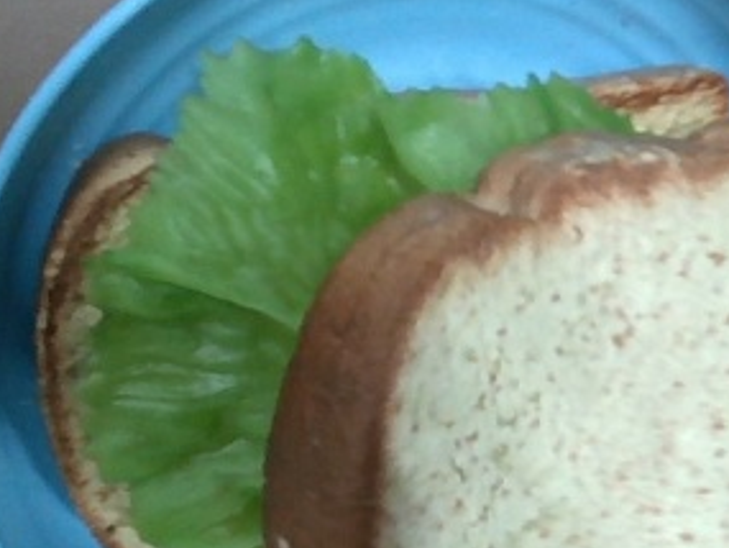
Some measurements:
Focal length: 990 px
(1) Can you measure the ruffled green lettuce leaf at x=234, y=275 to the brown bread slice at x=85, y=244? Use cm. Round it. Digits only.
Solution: 4
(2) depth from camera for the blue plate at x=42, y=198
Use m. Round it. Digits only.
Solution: 0.19
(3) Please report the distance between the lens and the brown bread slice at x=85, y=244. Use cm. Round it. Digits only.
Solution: 18
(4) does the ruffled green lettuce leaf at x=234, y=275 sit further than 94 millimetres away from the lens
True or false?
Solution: true
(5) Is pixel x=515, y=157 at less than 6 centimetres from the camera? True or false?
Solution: false
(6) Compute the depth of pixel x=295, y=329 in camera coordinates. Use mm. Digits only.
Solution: 161
